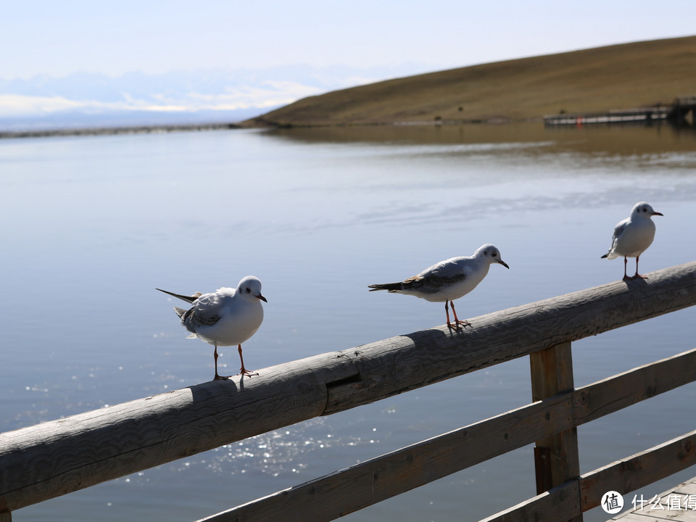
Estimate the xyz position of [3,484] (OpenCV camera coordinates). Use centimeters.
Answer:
(-88, 57, 214)

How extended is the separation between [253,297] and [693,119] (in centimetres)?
8213

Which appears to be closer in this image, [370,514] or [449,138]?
[370,514]

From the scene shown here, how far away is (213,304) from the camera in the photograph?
3383mm

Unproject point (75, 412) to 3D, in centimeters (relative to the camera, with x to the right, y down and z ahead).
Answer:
(-291, 162, 897)

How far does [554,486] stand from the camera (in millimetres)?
3644

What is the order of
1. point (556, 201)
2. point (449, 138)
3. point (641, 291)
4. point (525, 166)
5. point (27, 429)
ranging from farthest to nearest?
point (449, 138)
point (525, 166)
point (556, 201)
point (641, 291)
point (27, 429)

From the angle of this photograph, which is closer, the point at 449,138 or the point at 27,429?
the point at 27,429

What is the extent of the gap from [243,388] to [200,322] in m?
0.80

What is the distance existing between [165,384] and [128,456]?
786 centimetres

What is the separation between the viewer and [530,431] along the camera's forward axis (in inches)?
137

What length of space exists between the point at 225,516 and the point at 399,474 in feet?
2.44

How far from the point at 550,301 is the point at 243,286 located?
1312 millimetres

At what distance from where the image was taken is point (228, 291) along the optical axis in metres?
3.40

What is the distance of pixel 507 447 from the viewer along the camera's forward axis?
3430 mm

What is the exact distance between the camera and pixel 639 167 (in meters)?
35.0

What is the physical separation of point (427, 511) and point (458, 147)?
51.2 meters

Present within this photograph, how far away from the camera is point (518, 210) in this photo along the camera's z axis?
80.5ft

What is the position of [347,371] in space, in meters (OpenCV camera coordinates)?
(0.00, 0.38, 2.94)

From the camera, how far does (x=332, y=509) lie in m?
2.86

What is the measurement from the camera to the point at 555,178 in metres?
33.1

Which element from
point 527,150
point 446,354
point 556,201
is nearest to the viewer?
point 446,354

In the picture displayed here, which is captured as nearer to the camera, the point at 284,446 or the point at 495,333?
the point at 495,333
